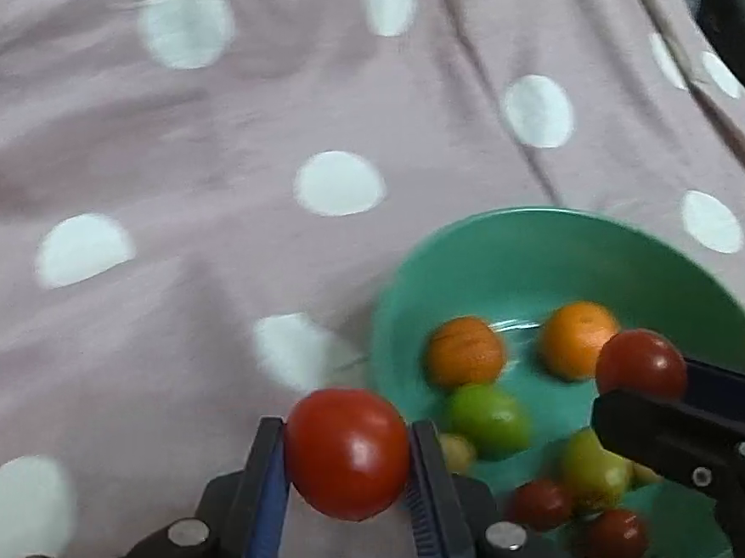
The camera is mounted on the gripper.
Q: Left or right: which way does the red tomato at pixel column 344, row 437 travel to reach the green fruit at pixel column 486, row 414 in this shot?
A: Right.
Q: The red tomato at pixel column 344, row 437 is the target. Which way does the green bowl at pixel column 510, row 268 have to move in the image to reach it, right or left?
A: Left.
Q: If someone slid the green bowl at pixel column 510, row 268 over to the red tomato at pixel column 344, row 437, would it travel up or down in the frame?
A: Down.
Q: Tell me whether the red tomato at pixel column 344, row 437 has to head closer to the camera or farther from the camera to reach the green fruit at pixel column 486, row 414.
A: Farther.
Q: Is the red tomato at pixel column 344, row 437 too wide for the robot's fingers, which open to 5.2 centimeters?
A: No.
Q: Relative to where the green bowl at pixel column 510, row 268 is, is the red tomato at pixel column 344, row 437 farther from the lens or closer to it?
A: Closer.
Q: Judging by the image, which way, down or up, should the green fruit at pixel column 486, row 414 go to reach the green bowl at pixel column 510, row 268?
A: Up.
